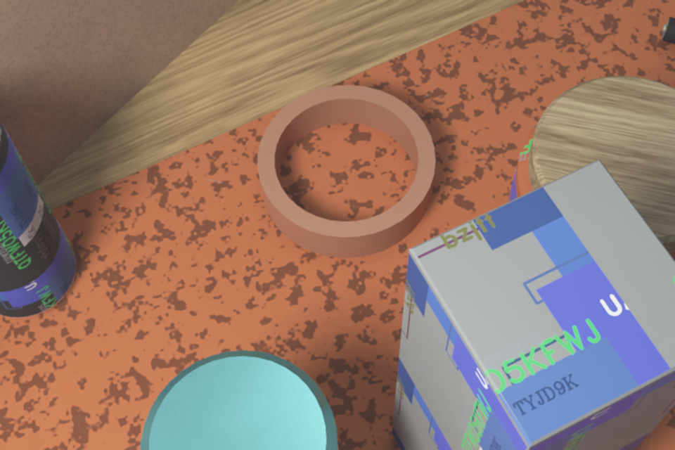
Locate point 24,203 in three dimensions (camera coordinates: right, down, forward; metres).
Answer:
(-0.139, -0.010, 0.449)

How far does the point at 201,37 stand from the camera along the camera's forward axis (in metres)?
0.600

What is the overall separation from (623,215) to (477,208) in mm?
231

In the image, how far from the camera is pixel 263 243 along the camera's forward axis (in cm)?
53.6

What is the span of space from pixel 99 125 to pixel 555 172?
280 mm

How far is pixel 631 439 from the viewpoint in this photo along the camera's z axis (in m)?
0.367

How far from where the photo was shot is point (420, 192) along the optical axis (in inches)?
20.50

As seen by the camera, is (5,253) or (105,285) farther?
(105,285)

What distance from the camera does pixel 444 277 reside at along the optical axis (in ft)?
0.997

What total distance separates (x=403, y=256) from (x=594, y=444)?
21.0 centimetres

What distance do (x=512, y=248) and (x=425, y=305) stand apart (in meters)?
0.034

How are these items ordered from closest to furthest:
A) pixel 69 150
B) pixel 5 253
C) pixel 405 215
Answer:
1. pixel 5 253
2. pixel 405 215
3. pixel 69 150

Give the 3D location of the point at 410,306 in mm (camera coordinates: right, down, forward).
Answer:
(25, 27, 340)

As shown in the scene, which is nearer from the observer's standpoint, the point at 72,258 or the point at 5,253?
the point at 5,253

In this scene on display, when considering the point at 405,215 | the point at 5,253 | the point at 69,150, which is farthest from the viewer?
the point at 69,150

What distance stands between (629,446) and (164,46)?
341mm

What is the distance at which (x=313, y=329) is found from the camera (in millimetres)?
512

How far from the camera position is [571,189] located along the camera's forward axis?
31.7cm

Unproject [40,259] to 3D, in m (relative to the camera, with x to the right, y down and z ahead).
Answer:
(-0.142, 0.016, 0.481)

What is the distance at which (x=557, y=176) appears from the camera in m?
0.402

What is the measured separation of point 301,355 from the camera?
0.506 metres

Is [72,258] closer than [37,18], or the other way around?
[37,18]

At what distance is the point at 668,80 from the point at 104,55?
317 mm
